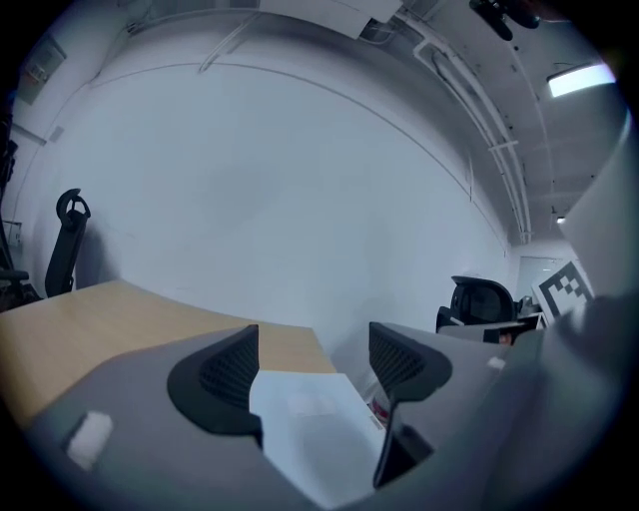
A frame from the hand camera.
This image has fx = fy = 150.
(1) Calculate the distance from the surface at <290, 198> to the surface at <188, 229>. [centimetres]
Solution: 46.5 cm
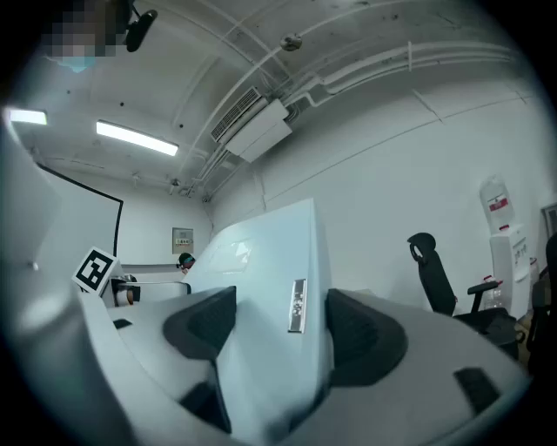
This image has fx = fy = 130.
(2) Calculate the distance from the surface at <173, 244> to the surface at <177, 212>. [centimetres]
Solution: 71.0 cm
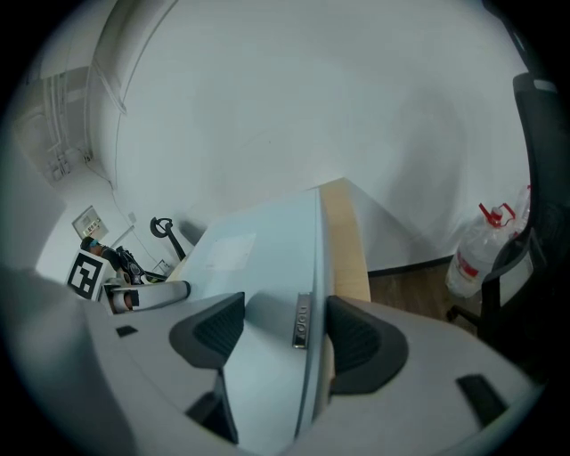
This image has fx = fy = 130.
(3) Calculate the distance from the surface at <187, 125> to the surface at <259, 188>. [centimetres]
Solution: 52.0 cm
